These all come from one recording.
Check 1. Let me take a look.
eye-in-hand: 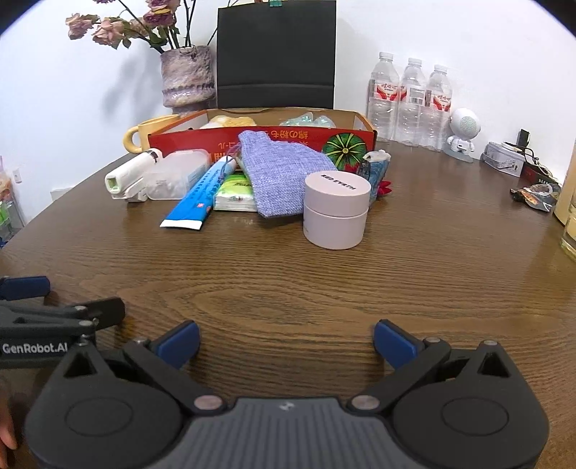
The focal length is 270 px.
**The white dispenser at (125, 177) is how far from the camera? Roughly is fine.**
About 261 mm from the camera.

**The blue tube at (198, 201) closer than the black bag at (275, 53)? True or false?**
true

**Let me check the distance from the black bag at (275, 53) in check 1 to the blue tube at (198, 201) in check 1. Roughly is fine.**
Estimated: 388 mm.

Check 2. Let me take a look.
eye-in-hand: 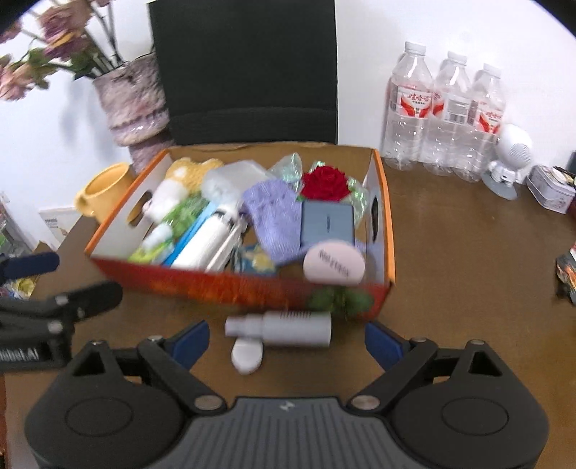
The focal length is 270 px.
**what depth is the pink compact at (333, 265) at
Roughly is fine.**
Roughly 233 mm from the viewpoint.

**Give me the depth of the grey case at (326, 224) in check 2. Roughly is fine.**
The depth is 277 mm.

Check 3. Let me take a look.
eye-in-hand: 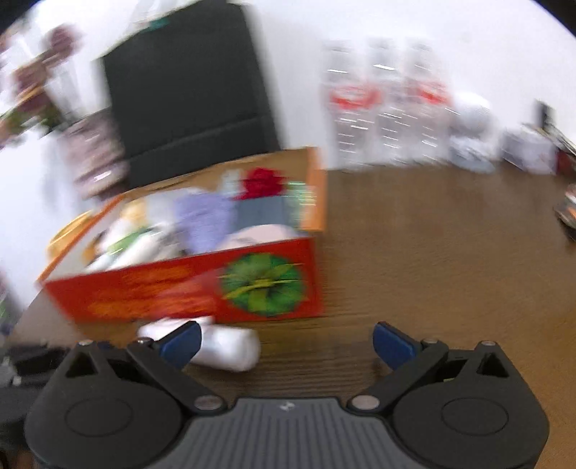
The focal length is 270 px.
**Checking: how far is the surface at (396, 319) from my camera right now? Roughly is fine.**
About 172 mm from the camera.

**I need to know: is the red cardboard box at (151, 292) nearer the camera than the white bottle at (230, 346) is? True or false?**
false

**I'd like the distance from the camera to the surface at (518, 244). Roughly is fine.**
Estimated at 194 mm.

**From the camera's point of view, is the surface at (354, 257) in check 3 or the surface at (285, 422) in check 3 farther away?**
The surface at (354, 257) in check 3.

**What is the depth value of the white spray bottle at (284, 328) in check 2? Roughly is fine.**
Somewhere near 226 mm.

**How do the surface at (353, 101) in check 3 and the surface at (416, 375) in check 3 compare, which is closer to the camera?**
The surface at (416, 375) in check 3 is nearer the lens.

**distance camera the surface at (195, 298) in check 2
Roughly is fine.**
I'd say 269 mm.

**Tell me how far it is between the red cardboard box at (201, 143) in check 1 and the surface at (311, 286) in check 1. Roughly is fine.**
They're about 272 mm apart.

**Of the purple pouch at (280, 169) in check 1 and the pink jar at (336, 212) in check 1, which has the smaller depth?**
The closer one is the pink jar.

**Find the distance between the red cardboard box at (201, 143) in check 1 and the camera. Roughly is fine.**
That's 336 mm.

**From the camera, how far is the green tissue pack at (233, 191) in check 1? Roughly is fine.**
It's about 266 mm away.

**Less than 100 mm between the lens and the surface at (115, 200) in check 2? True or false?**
false

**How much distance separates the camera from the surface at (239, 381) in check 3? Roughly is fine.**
Looks like 159 mm.

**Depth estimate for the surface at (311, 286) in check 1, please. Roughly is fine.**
Approximately 187 mm.

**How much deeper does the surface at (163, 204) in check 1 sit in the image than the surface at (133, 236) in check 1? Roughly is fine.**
55 mm, approximately.

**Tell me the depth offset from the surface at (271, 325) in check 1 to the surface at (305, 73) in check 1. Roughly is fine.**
279 mm more distance.

